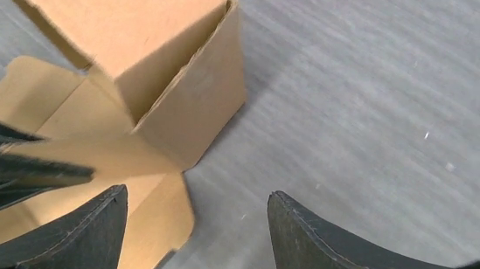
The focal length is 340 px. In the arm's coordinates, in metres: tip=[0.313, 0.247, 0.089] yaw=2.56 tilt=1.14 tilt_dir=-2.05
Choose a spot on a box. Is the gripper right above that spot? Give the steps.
Box: pixel (149, 28)
Where the gripper would land: (220, 211)
Error right in the image ≈ -0.010 m
Error up in the image ≈ 0.059 m
Image right, in the arm's axes = (cos(yaw), sin(yaw)) = (cos(2.56), sin(2.56)) = (-0.836, 0.549)
Image up, in the arm's axes = (-sin(yaw), cos(yaw)) = (-0.549, -0.836)
Move = error right · image right + error up · image up = -0.010 · (-0.836, 0.549) + 0.059 · (-0.549, -0.836) = (-0.024, -0.055) m
Target = tip + move = (0.313, 0.247) + (-0.024, -0.055) = (0.289, 0.192) m
Length of the move = √((-0.024)² + (-0.055)²) = 0.060 m
Lined up (within 0.02 m)? 0.060 ≥ 0.02, so no
